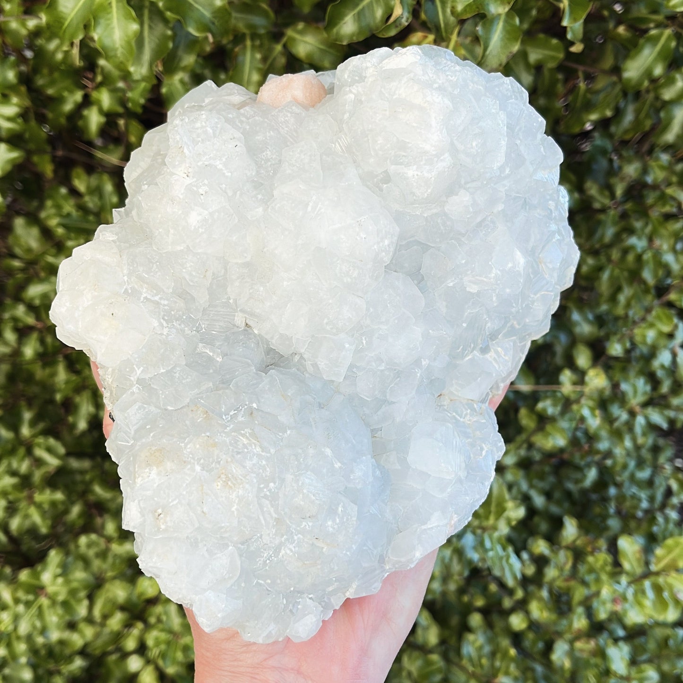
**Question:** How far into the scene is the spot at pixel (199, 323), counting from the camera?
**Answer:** approx. 31.7 centimeters

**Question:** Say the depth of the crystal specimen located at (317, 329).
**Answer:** approx. 30.4 centimeters

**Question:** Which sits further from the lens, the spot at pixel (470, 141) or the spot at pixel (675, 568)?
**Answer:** the spot at pixel (675, 568)

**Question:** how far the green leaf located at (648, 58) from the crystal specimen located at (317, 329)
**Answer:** approx. 22.3 centimeters

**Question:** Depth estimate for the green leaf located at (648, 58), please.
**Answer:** approx. 40.2 centimeters

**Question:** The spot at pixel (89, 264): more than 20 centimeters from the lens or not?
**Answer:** yes

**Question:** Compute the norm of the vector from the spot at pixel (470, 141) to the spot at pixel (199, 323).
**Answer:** approx. 11.9 centimeters

